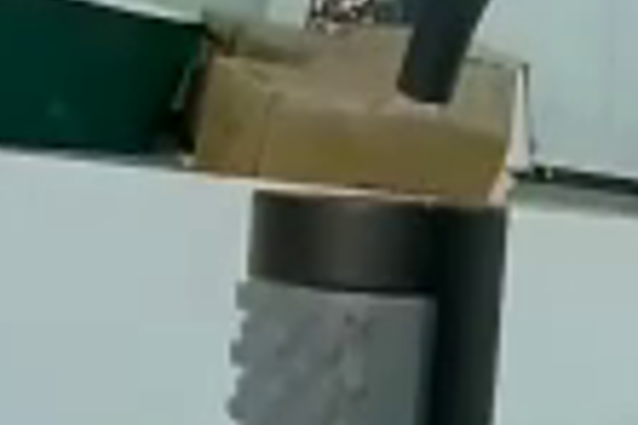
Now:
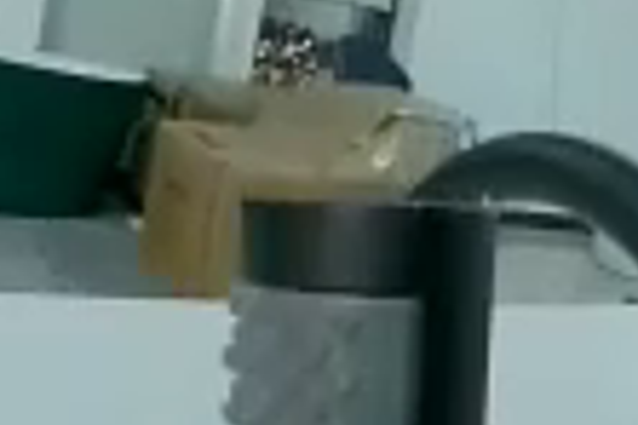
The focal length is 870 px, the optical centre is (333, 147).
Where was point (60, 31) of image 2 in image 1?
out of view
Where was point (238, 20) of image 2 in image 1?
out of view
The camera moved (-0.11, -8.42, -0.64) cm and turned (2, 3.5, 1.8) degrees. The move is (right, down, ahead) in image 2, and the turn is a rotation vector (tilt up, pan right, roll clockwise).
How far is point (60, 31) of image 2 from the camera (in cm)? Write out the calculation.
In image 1: out of view, so can't triangulate
Depth by eye ≈ 343.7 cm
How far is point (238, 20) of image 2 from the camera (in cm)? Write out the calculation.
In image 1: out of view, so can't triangulate
Depth by eye ≈ 368.9 cm
